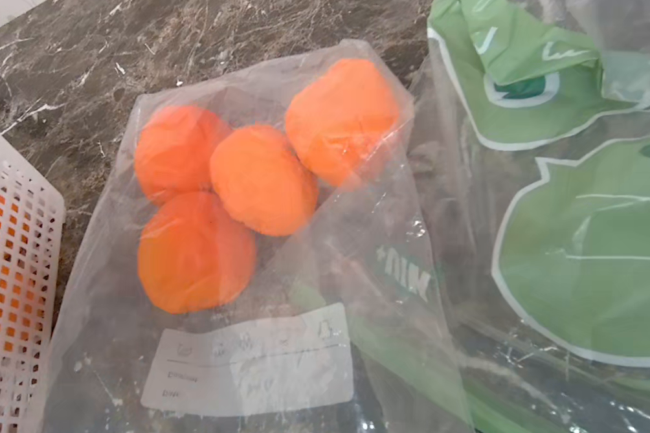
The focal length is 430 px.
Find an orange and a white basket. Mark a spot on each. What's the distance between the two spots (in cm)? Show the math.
Orange: at (195, 248), depth ≈ 27.0 cm
White basket: at (10, 318), depth ≈ 33.2 cm
Offset in the image plane ≈ 16.6 cm
Depth offset = 33.2 − 27.0 = 6.2 cm
Total distance = √(offset in the image plane² + depth offset²) = √(16.6² + 6.2²) = 17.7 cm
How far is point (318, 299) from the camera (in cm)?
27.6
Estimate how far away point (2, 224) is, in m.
0.338
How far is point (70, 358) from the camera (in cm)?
35.9
